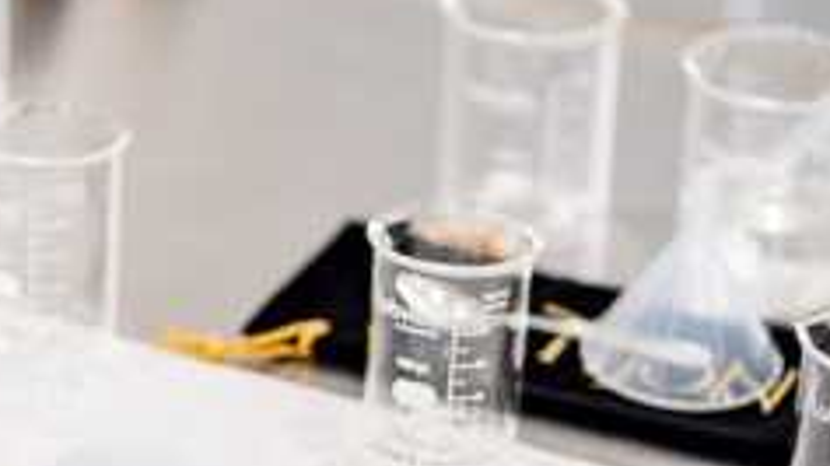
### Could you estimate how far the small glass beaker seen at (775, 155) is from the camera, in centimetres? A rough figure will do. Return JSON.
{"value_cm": 138}

